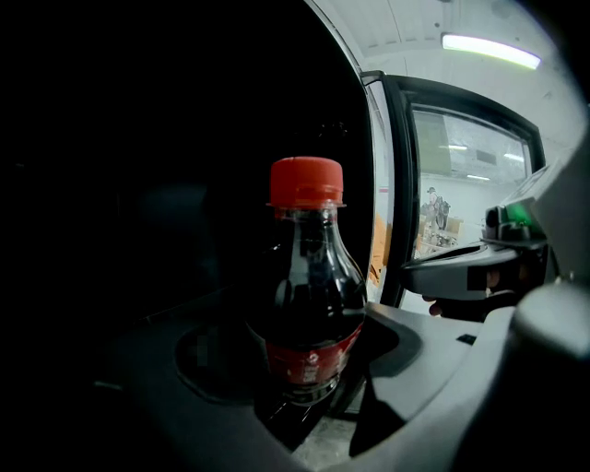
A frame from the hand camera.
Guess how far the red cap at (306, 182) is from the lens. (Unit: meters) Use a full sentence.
From the lens, the red cap at (306, 182) is about 0.078 m away.
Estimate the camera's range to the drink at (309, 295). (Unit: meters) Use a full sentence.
Seen from the camera, the drink at (309, 295) lies at a depth of 0.079 m.
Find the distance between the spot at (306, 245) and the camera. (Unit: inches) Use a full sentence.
In this image, the depth of the spot at (306, 245) is roughly 3.4 in.
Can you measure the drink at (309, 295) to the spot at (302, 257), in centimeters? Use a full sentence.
The actual distance between the drink at (309, 295) and the spot at (302, 257) is close to 2.3 cm.
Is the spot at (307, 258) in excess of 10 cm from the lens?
no
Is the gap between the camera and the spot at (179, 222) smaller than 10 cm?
no
